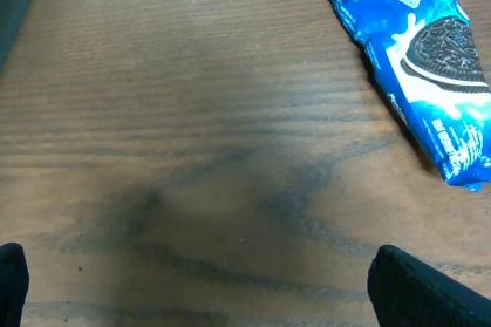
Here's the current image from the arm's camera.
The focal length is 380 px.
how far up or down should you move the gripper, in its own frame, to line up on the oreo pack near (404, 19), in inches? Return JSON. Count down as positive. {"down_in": -1.5}
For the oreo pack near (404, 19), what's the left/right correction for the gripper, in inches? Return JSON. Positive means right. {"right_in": 4.3}
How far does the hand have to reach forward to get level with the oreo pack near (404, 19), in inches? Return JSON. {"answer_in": 5.1}
